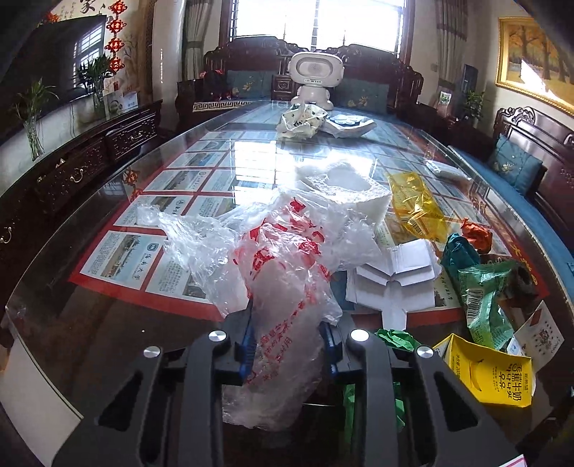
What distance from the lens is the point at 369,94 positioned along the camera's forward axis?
160.1 cm

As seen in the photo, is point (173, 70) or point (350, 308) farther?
point (173, 70)

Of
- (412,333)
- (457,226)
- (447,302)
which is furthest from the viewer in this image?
(457,226)

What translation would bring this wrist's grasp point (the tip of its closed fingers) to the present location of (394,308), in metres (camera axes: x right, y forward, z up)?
(0.088, 0.031, -0.022)

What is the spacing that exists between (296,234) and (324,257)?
18 mm

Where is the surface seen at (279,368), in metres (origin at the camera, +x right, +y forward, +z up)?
(-0.004, 0.091, -0.060)

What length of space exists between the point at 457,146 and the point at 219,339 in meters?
1.888

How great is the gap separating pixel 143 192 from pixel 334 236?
0.300 m

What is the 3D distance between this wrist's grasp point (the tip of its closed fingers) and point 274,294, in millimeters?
40

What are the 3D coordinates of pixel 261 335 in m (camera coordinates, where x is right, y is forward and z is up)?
(-0.012, 0.094, -0.044)

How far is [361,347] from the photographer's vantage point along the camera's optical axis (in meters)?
0.071

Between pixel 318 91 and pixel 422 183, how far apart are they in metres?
0.912

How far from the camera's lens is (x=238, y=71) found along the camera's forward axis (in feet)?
5.367

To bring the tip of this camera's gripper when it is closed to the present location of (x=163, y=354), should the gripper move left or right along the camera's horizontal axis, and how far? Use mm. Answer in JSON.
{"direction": "left", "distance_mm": 44}

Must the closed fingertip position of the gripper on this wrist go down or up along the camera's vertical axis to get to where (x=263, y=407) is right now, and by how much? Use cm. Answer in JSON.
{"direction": "down", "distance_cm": 5.2}

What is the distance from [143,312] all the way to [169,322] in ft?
0.092

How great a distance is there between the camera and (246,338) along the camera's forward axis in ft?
0.259

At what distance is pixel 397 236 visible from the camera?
243 millimetres

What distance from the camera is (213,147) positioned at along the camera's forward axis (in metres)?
0.416

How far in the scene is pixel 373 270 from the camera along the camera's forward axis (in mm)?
170

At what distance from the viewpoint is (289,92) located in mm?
1382

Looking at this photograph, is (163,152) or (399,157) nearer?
(163,152)

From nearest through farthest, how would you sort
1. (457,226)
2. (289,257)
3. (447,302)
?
1. (289,257)
2. (447,302)
3. (457,226)

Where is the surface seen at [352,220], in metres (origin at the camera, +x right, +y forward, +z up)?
(0.036, 0.122, 0.011)

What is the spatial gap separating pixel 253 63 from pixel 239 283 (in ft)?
7.650

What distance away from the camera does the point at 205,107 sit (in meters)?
1.487

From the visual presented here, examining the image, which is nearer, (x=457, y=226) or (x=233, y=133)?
(x=457, y=226)
